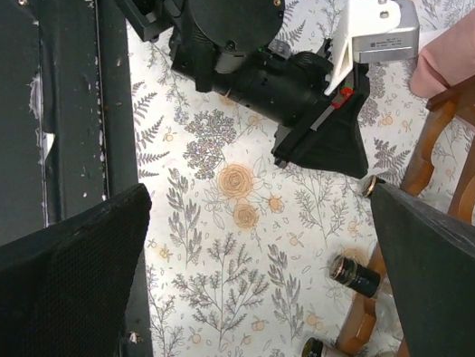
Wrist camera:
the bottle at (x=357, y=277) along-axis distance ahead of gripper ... 78 mm
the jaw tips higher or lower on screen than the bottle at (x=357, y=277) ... higher
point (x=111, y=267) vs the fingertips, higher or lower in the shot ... lower
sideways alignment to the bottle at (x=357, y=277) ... right: 102 mm
